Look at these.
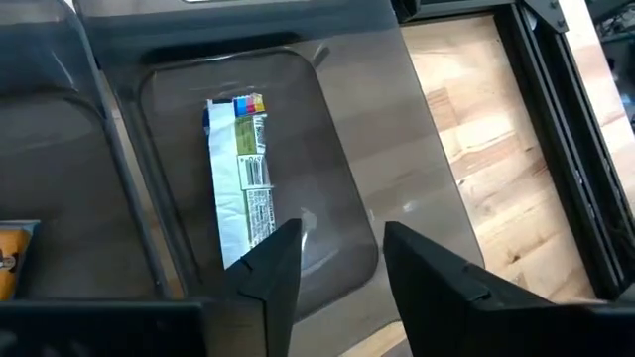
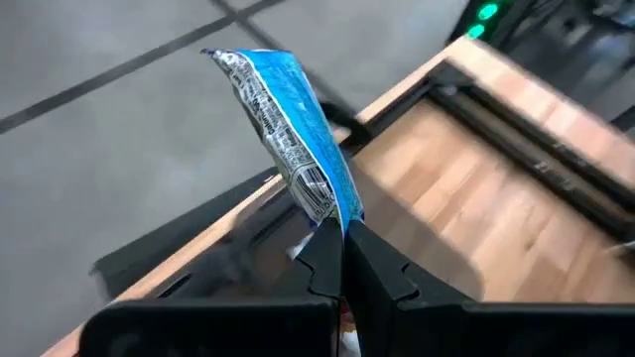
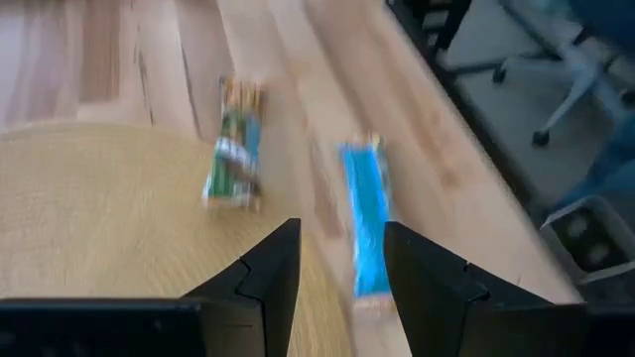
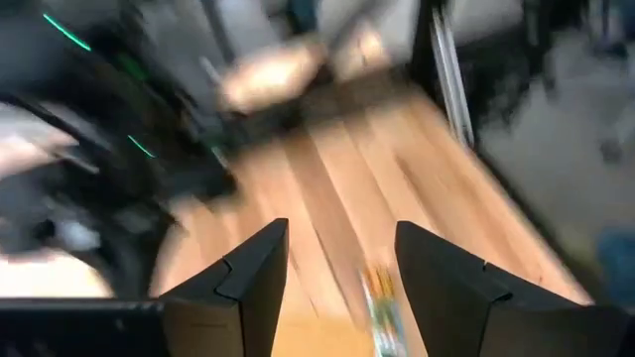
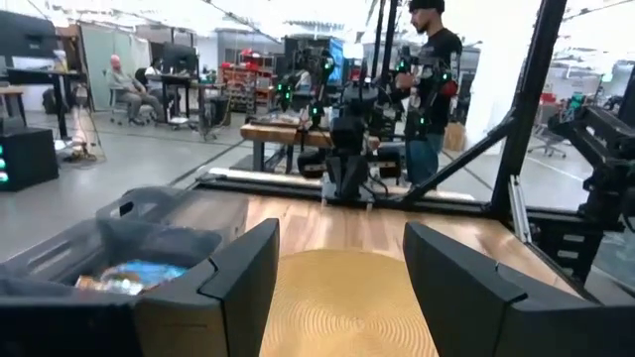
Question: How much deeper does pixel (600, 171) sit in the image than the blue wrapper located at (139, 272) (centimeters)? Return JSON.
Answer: {"result_cm": 35.1}

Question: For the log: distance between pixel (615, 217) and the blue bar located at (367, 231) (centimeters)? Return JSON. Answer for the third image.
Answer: {"result_cm": 15.3}

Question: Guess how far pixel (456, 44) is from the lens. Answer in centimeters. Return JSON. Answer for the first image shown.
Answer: {"result_cm": 30.2}

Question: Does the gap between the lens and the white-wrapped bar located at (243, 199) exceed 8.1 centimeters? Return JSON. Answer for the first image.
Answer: {"result": true}

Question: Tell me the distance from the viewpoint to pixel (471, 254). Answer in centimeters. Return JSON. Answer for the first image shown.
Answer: {"result_cm": 27.0}

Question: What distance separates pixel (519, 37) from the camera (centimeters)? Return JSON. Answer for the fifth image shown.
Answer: {"result_cm": 440.4}

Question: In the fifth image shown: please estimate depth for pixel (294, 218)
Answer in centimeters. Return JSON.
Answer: {"result_cm": 66.7}

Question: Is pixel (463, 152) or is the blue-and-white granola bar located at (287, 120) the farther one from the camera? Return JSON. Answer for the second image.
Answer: {"result": "pixel (463, 152)"}

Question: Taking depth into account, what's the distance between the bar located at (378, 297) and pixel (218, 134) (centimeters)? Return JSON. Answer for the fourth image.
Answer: {"result_cm": 31.5}

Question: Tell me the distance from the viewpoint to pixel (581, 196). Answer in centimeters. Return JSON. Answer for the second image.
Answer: {"result_cm": 40.8}

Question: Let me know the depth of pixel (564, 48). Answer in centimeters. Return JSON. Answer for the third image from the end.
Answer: {"result_cm": 159.2}

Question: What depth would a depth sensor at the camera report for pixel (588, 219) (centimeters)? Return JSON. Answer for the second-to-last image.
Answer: {"result_cm": 118.0}

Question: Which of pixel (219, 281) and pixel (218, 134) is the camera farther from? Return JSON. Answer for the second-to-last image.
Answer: {"result": "pixel (218, 134)"}

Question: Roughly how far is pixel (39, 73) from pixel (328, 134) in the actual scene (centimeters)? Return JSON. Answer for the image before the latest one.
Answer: {"result_cm": 34.2}

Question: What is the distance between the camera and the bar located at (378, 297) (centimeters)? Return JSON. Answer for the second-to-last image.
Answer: {"result_cm": 34.6}

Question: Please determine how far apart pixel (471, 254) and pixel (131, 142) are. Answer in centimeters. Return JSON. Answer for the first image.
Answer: {"result_cm": 26.5}

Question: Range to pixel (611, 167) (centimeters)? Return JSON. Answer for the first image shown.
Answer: {"result_cm": 33.7}

